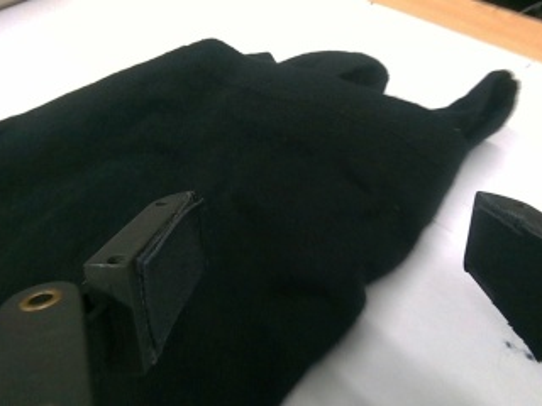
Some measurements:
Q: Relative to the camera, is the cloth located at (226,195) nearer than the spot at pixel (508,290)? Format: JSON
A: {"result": false}
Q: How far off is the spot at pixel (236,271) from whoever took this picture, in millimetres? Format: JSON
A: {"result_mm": 119}
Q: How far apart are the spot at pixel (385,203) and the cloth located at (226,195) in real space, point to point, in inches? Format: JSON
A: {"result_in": 2.4}
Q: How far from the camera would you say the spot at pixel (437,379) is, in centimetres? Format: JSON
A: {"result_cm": 11.7}
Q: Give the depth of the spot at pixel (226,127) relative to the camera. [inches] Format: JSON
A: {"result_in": 6.5}
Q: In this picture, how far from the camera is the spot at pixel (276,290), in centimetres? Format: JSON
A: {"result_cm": 12.7}
